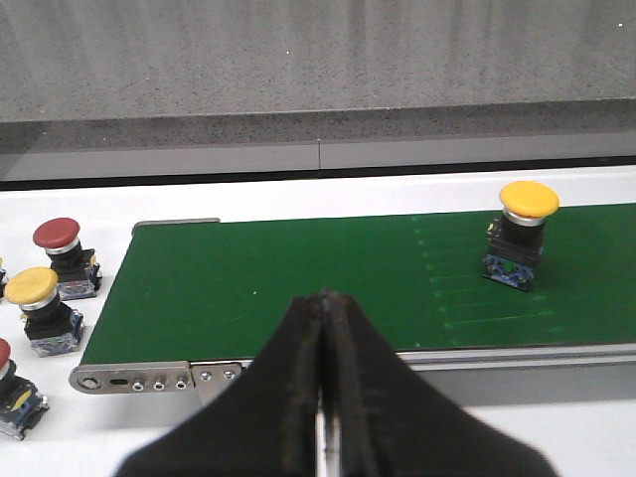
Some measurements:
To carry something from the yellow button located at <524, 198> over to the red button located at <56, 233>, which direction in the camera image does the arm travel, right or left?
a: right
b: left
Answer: b: left
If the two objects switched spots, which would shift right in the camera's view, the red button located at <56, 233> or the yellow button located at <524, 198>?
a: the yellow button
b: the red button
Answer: b: the red button
